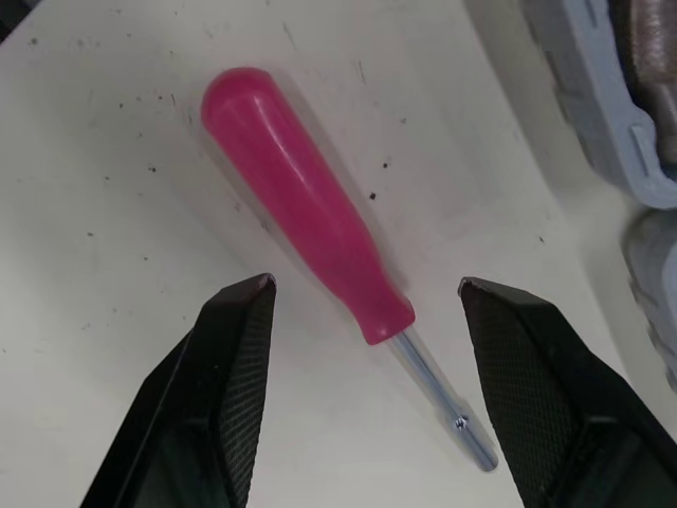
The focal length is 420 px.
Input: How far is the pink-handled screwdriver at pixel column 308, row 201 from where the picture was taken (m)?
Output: In camera coordinates, the pink-handled screwdriver at pixel column 308, row 201 has a depth of 0.10 m.
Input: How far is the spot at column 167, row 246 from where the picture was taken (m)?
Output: In camera coordinates, the spot at column 167, row 246 has a depth of 0.12 m.
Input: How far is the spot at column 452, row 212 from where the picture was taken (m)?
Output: In camera coordinates, the spot at column 452, row 212 has a depth of 0.12 m.
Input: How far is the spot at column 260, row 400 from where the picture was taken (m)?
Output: In camera coordinates, the spot at column 260, row 400 has a depth of 0.08 m.
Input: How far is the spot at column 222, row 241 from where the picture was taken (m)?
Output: In camera coordinates, the spot at column 222, row 241 has a depth of 0.12 m.
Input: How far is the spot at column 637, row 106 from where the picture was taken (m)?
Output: In camera coordinates, the spot at column 637, row 106 has a depth of 0.10 m.
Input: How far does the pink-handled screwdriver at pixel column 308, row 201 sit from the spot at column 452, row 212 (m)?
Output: In the real scene, the spot at column 452, row 212 and the pink-handled screwdriver at pixel column 308, row 201 are separated by 0.04 m, point to point.
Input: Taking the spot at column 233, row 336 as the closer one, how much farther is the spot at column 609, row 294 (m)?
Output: The difference in camera distance, the spot at column 609, row 294 minus the spot at column 233, row 336, is 0.07 m.
